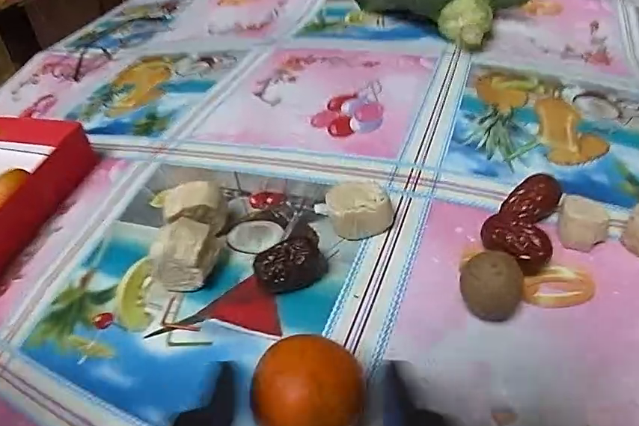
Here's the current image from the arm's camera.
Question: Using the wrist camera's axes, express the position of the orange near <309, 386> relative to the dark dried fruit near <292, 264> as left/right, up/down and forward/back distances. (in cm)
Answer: 0.5 centimeters right; 3.0 centimeters down; 4.9 centimeters back

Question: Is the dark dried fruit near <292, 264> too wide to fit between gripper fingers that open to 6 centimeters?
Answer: no

